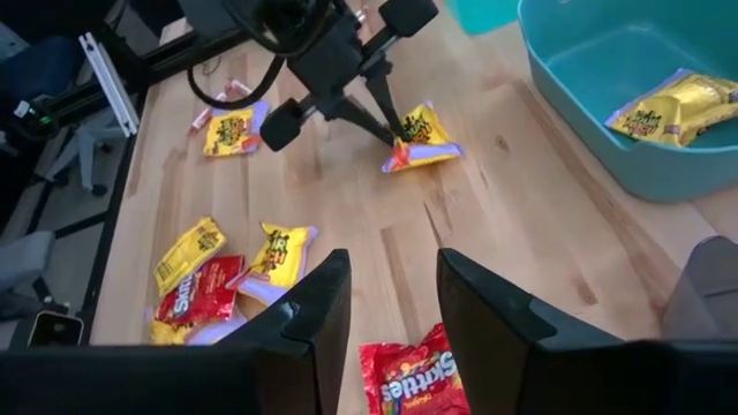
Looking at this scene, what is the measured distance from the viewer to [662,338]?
23.1cm

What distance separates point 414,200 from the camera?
335mm

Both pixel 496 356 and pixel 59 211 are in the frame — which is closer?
pixel 496 356

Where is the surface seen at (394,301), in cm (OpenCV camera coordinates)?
(2.2, 7.5, 29.3)

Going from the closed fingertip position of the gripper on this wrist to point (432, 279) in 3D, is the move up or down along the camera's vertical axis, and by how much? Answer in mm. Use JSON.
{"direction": "down", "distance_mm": 39}

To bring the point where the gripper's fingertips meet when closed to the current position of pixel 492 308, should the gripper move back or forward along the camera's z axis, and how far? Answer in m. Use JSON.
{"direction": "back", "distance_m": 0.038}

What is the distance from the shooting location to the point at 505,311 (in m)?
0.069

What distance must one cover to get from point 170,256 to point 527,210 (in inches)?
13.56

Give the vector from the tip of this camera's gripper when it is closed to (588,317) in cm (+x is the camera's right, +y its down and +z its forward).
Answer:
(13.6, 5.5, 13.5)

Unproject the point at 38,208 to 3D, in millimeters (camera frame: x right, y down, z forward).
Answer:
(-1879, 14, 2123)

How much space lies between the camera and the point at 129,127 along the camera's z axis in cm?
55.8

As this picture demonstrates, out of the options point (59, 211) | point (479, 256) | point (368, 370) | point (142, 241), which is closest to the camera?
point (368, 370)

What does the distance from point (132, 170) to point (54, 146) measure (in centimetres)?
247.4

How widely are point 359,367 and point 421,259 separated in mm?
95

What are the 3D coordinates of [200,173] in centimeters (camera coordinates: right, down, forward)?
(-20.3, -3.9, 45.5)

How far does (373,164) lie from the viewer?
0.373 m

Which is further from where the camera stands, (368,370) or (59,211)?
(59,211)

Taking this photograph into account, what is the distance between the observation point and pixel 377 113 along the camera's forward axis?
409 millimetres

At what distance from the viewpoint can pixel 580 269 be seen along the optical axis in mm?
261

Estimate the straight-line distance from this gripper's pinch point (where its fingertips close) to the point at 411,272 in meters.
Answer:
0.196

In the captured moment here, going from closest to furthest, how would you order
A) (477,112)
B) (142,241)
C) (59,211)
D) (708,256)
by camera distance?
(708,256), (477,112), (142,241), (59,211)

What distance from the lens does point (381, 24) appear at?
0.490 meters

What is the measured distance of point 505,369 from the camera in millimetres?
68

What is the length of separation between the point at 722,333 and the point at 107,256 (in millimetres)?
530

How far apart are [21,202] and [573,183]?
9.628 feet

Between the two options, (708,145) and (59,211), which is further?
(59,211)

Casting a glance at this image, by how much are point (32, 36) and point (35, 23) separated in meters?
0.083
